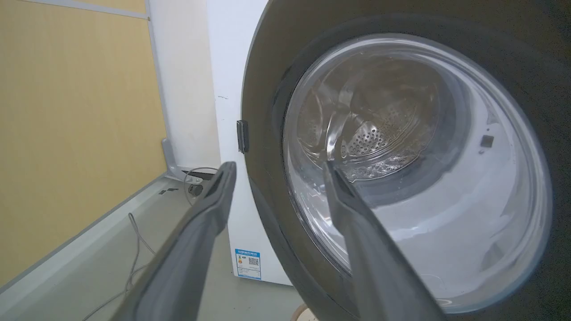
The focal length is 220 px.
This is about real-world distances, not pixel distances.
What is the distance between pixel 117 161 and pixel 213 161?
1.332ft

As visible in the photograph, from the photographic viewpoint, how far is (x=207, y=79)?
0.944 metres

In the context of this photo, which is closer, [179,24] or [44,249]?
[44,249]

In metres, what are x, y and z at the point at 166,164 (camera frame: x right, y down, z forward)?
(-0.582, 0.053, 1.085)

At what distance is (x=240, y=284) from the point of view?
0.631 meters

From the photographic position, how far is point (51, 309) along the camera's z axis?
1.797 ft

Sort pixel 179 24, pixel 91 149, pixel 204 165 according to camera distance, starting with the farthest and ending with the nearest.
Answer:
pixel 204 165
pixel 179 24
pixel 91 149

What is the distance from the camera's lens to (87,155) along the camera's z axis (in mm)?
718

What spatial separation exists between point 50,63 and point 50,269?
625 mm

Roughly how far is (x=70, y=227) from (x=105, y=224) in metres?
0.130

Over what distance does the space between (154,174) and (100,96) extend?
16.34 inches

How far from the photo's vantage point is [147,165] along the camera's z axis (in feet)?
3.188

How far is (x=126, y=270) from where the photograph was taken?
26.46 inches

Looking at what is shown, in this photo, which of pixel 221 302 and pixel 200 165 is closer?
pixel 221 302

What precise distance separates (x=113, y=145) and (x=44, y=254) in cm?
39.7

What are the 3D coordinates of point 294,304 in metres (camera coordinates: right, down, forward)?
(0.030, 0.400, 0.569)

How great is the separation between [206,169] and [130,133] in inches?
15.10

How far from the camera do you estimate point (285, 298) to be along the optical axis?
1.928 ft

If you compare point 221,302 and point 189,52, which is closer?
point 221,302

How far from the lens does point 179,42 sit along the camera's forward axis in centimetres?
90.1

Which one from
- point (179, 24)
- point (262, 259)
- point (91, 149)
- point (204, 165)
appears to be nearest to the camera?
point (262, 259)

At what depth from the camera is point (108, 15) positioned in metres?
0.715

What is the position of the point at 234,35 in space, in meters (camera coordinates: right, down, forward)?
(-0.082, -0.201, 0.364)
